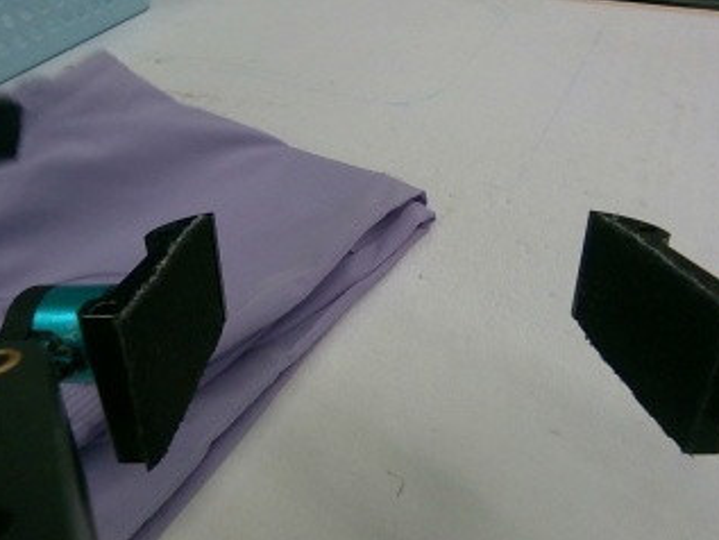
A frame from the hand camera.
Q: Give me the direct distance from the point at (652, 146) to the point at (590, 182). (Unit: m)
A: approx. 0.048 meters
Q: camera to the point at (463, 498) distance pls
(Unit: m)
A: approx. 0.149 meters
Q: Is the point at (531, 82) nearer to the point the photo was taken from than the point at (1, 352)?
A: no
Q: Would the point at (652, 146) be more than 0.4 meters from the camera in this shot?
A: no
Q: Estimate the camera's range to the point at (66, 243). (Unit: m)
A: approx. 0.241 meters
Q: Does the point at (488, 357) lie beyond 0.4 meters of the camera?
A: no
